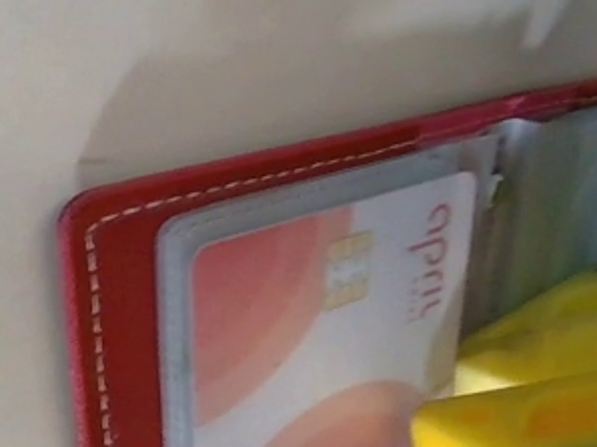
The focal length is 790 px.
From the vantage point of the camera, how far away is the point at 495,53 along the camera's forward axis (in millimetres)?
134

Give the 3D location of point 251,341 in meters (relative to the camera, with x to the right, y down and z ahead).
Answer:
(-0.007, 0.016, 0.109)

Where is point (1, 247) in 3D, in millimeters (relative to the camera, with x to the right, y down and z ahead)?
(-35, 3, 89)

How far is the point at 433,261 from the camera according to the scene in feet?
0.421

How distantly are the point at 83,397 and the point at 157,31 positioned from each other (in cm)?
4.7

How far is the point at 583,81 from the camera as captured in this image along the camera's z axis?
0.153m

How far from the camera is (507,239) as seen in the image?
5.68 inches

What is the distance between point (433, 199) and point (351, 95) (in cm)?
2.1

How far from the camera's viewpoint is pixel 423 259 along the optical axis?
126 mm

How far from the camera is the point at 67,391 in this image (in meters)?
0.102

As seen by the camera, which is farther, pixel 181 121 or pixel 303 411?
pixel 303 411

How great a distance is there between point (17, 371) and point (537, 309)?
0.094 m

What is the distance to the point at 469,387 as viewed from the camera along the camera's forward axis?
14.5cm

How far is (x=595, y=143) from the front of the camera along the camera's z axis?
0.150 metres

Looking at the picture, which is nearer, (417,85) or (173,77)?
(173,77)

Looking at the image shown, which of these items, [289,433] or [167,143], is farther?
[289,433]

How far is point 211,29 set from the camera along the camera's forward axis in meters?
0.097

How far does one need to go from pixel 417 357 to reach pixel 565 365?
2.4 cm

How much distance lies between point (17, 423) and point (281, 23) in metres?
0.063

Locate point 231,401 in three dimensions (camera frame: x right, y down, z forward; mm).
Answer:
(-10, 25, 110)

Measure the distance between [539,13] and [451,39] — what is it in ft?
0.070
